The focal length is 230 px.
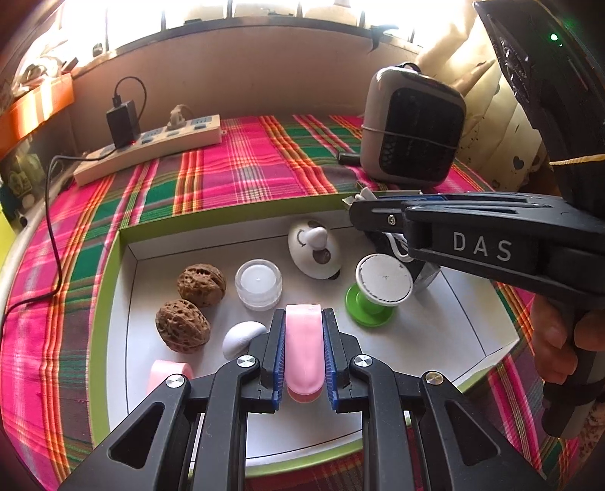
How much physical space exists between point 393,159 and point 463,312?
0.16 meters

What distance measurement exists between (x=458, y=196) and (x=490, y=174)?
2.379 ft

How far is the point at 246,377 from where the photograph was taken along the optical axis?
0.07 m

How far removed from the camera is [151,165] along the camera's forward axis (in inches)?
9.73

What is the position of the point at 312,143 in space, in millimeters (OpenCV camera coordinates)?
(15, -159, 299)

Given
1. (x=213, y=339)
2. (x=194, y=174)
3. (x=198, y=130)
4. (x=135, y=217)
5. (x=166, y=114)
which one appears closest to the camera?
(x=213, y=339)

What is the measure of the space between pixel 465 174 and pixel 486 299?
27.4 centimetres

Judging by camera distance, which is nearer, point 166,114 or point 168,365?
point 168,365

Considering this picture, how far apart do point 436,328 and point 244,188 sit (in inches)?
7.93

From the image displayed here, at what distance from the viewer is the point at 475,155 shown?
0.50 m

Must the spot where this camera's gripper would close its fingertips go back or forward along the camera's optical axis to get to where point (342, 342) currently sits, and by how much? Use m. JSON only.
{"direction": "back", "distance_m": 0.041}

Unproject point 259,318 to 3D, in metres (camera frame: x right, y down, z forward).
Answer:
(-0.025, 0.036, 0.132)

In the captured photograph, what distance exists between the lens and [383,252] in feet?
0.53

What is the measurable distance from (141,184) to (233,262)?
0.585 feet

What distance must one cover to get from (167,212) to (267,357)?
0.17 meters

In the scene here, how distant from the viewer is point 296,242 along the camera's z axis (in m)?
0.14

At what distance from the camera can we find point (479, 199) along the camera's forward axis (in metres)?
0.10

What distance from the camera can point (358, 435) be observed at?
9.1 centimetres

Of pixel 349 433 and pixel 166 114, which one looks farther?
pixel 166 114

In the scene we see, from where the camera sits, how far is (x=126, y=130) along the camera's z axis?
225 mm

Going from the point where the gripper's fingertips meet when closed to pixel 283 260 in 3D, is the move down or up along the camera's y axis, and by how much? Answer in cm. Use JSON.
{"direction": "up", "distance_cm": 3.3}

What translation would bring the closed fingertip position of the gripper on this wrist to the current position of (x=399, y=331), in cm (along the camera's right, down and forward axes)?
(6.2, 1.2, 0.3)

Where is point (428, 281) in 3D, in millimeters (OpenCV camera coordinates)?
(84, 16, 138)

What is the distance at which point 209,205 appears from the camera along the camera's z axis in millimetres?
195

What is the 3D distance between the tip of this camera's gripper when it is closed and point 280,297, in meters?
0.02

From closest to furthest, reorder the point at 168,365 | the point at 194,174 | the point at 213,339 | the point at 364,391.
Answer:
the point at 364,391
the point at 168,365
the point at 213,339
the point at 194,174

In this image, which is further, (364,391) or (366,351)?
(366,351)
